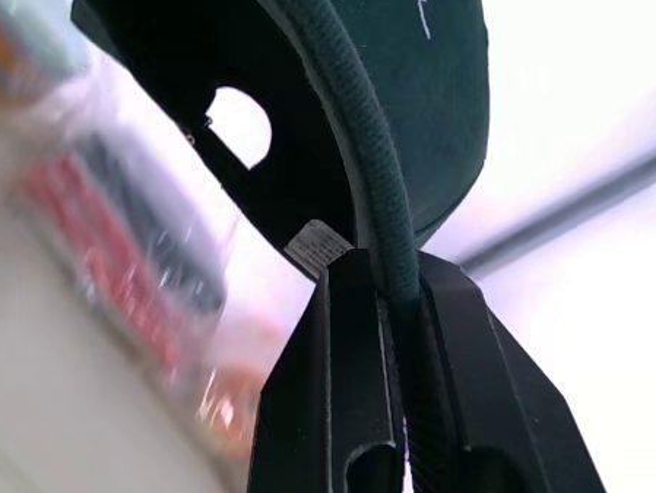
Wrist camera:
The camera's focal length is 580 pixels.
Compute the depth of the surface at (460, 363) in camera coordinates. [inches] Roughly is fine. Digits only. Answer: 3
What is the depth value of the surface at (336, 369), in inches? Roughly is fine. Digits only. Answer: 3
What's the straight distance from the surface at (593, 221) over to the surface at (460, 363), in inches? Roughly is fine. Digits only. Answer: 33
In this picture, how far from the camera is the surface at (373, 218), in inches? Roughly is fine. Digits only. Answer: 3
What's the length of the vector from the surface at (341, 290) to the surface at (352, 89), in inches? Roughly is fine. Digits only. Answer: 1
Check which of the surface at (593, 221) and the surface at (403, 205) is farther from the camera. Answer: surface at (593, 221)
